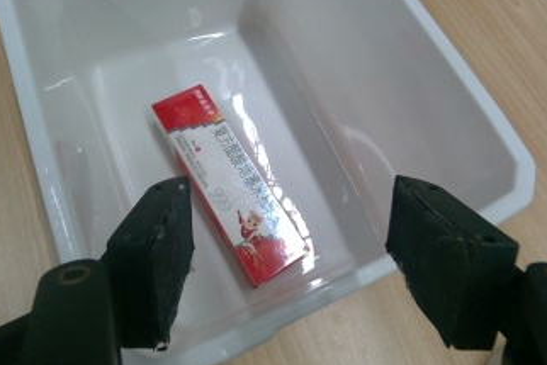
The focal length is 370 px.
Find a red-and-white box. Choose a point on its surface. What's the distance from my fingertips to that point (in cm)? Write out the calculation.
Where the fingertips would meet: pixel (288, 202), depth ≈ 11.2 cm
Red-and-white box: pixel (250, 219), depth ≈ 23.3 cm
Forward = object depth − fingertip depth = 23.3 − 11.2 = 12.1 cm
Right of the fingertips ≈ -1.4 cm
Down from the fingertips ≈ 1.8 cm
Distance = √(forward² + right² + down²) = √(12.1² + (-1.4)² + 1.8²) = 12.3 cm
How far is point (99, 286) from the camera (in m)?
0.063
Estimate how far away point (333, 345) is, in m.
0.238
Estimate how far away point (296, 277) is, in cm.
24.6
